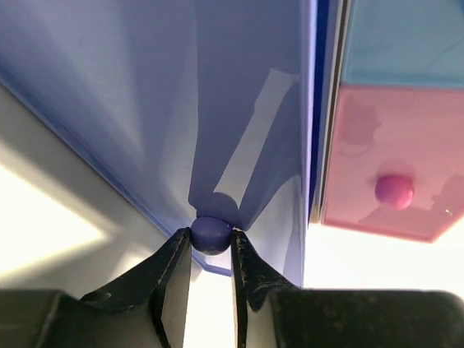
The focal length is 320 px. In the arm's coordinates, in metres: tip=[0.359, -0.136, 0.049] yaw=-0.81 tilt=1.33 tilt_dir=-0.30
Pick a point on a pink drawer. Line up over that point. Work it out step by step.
Pink drawer: pixel (410, 169)
Spot straight below the gripper: (210, 236)
Offset right in the picture ≈ 0.052 m
Offset up in the picture ≈ 0.025 m
Picture right, in the arm's axes = (cos(yaw), sin(yaw)) = (cos(-0.81), sin(-0.81)) = (0.689, -0.724)
Picture up, in the arm's axes = (-sin(yaw), cos(yaw)) = (0.724, 0.689)
Move = offset right × picture right + offset up × picture up = 0.052 × (0.689, -0.724) + 0.025 × (0.724, 0.689) = (0.054, -0.020) m
Target = tip + move = (0.359, -0.136) + (0.054, -0.020) = (0.413, -0.156) m
Distance to move = √(0.054² + (-0.020)²) = 0.058 m
Lined up already (within 0.02 m)? 0.058 ≥ 0.02, so no
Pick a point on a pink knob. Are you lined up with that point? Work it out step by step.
Pink knob: pixel (394, 189)
Spot straight below the gripper: (210, 236)
Offset right in the picture ≈ 0.055 m
Offset up in the picture ≈ 0.013 m
Picture right, in the arm's axes = (cos(yaw), sin(yaw)) = (cos(-0.81), sin(-0.81)) = (0.689, -0.724)
Picture up, in the arm's axes = (-sin(yaw), cos(yaw)) = (0.724, 0.689)
Move = offset right × picture right + offset up × picture up = 0.055 × (0.689, -0.724) + 0.013 × (0.724, 0.689) = (0.047, -0.031) m
Target = tip + move = (0.359, -0.136) + (0.047, -0.031) = (0.406, -0.167) m
Distance to move = √(0.047² + (-0.031)²) = 0.056 m
Lined up (within 0.02 m)? 0.056 ≥ 0.02, so no
